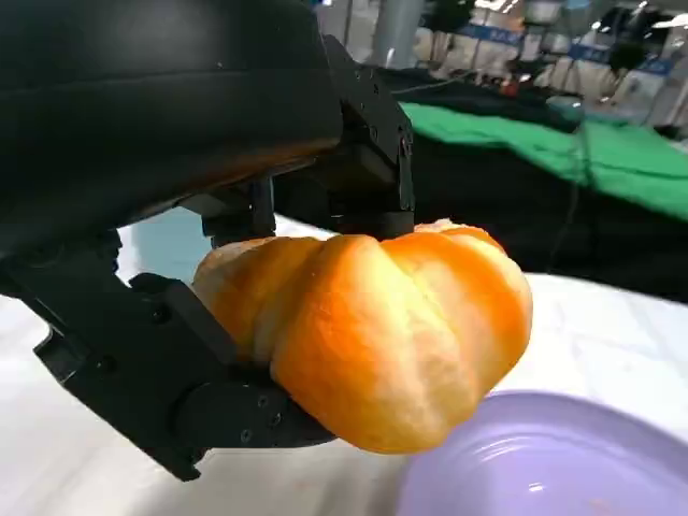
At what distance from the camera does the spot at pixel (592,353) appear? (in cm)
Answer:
33.4 cm
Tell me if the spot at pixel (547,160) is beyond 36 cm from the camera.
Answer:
yes
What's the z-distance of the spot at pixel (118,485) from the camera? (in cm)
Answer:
17.6 cm
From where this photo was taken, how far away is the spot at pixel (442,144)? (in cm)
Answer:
60.8 cm
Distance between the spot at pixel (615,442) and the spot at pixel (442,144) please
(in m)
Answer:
0.466 m
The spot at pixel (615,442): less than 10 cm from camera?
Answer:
no
